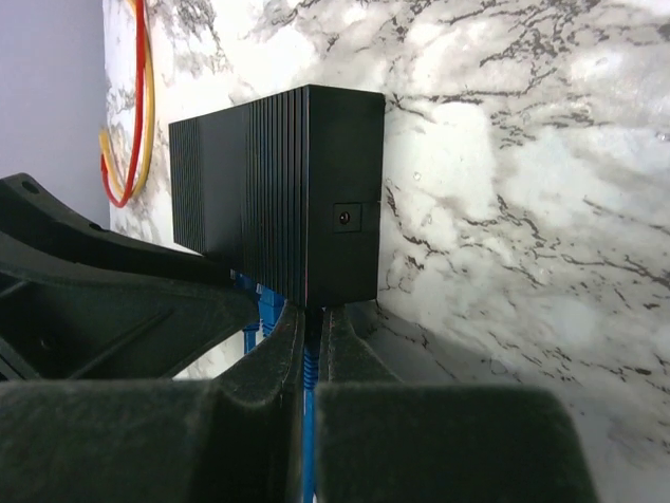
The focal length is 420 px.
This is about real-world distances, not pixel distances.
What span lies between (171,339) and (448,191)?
0.126m

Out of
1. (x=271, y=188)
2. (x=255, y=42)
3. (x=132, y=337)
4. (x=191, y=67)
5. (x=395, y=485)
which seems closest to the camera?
(x=395, y=485)

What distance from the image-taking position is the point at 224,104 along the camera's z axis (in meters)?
0.228

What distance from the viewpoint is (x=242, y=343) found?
238 millimetres

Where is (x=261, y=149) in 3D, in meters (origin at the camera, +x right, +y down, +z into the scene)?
(-0.025, -0.035, 0.141)

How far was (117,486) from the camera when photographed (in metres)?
0.029

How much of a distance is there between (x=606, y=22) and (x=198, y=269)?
6.87 inches

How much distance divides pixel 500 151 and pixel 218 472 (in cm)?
9.1

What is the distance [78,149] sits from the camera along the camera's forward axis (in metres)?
0.564

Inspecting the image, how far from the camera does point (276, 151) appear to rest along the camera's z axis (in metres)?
0.132

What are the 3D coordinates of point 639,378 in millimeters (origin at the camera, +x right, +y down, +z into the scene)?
(60, 25, 80)

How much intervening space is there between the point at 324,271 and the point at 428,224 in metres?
0.034

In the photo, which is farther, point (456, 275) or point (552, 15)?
point (456, 275)

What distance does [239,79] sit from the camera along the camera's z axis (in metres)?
0.211

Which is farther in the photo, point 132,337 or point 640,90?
point 132,337

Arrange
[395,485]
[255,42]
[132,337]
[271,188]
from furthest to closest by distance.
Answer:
1. [255,42]
2. [132,337]
3. [271,188]
4. [395,485]

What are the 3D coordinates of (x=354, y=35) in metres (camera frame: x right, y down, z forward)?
(0.007, -0.072, 0.138)

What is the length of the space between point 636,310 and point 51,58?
64.6 centimetres

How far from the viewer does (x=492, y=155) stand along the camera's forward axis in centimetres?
10.1

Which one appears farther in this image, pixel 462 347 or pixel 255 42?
pixel 255 42

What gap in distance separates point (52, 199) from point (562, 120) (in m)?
0.207

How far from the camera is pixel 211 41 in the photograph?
0.771 ft

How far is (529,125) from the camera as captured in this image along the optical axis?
3.66 inches
